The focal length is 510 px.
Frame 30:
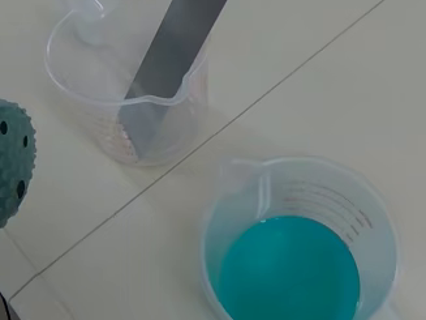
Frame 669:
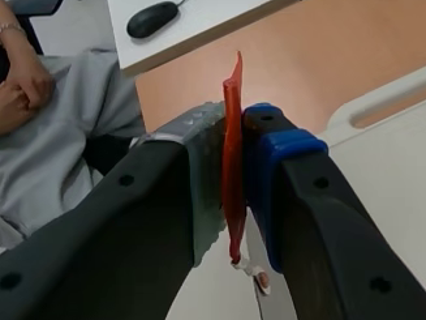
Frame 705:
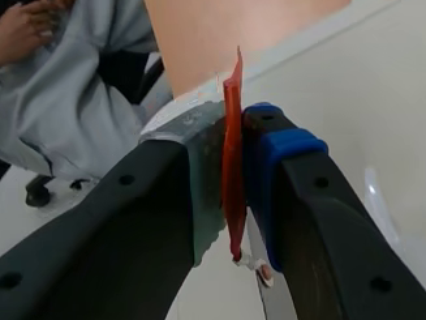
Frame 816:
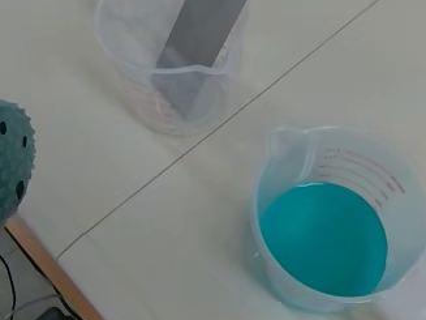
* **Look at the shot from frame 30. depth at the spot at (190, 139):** 0.360 meters
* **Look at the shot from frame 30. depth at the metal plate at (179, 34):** 0.310 meters
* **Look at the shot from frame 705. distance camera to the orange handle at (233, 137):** 0.119 meters
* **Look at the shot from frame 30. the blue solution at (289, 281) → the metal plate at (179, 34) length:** 0.160 meters
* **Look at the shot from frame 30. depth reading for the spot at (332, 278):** 0.298 meters
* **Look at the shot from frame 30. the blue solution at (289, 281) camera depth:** 0.300 meters
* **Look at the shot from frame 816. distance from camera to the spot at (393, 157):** 0.270 meters
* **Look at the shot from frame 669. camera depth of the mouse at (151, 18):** 0.968 meters
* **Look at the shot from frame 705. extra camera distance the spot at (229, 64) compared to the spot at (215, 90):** 0.316 meters
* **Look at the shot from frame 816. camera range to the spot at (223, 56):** 0.331 meters
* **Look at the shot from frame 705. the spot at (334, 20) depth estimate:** 0.342 meters
